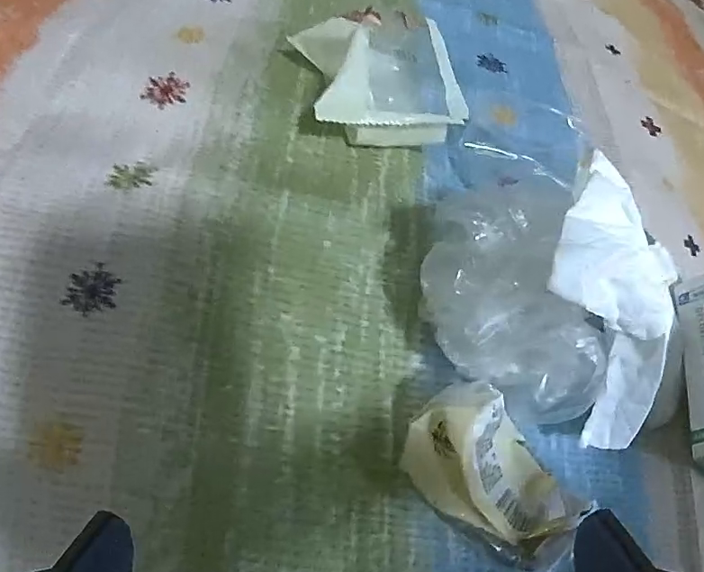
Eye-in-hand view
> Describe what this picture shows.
A gripper's two dark tips reach in over a patterned cloth on which lie opened cream-coloured packaging, a crumpled wrapper, clear plastic and a crumpled white tissue-like piece.
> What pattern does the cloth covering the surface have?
Coloured stripes with small flower-like motifs
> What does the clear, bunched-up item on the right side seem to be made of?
Thin transparent plastic
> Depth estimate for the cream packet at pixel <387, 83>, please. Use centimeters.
25 cm.
